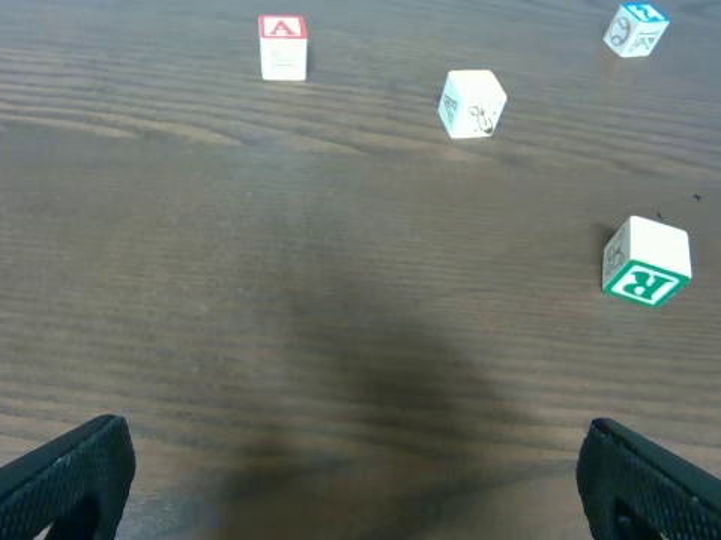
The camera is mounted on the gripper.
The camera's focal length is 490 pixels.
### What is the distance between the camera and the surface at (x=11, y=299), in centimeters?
21.5 cm

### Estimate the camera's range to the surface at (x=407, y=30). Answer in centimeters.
39.0 cm

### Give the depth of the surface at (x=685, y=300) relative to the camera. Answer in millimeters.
262 mm

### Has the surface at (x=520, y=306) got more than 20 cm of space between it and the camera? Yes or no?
Yes

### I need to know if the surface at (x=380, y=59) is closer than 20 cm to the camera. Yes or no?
No

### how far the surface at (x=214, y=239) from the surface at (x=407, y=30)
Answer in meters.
0.253 m

